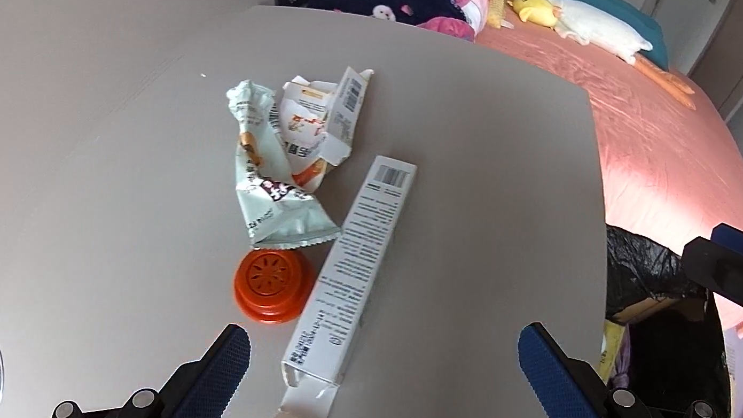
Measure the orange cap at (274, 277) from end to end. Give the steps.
Physical size ~ 3.7 cm
Endpoints: (274, 250), (274, 323)
Size in the image = 323 - 250 = 73 px
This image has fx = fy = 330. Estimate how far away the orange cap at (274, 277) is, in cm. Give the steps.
Depth = focal length * physical size / size in the image = 330 * 3.7 / 73 = 16.7 cm
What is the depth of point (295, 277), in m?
0.159
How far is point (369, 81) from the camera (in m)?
0.289
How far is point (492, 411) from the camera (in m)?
0.165
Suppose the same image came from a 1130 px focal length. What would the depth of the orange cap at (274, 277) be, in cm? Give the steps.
Depth = focal length * physical size / size in the image = 1130 * 3.7 / 73 = 57.3 cm
